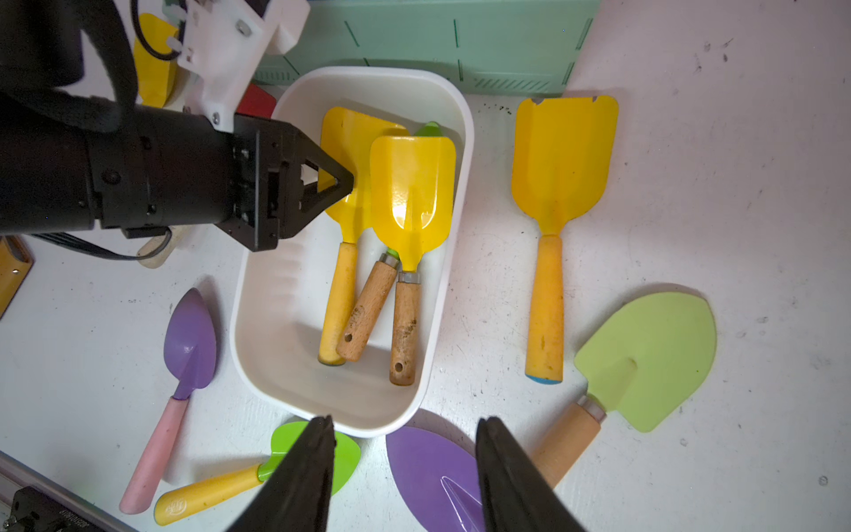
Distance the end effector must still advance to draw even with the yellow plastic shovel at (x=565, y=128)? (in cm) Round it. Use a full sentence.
Moving straight along its axis, the tool tip reaches the level of the yellow plastic shovel at (x=565, y=128) after 20 centimetres.
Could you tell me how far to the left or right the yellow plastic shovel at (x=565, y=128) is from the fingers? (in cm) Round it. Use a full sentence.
Measured sideways from the fingers, the position of the yellow plastic shovel at (x=565, y=128) is 12 centimetres to the right.
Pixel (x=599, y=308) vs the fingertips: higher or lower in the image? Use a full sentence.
In the image, pixel (x=599, y=308) appears higher than the fingertips.
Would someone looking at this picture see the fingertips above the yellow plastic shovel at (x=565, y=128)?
No.
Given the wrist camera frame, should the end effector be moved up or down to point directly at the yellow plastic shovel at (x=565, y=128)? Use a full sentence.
In the wrist camera image, pointing straight at the yellow plastic shovel at (x=565, y=128) requires the gripper to move up.
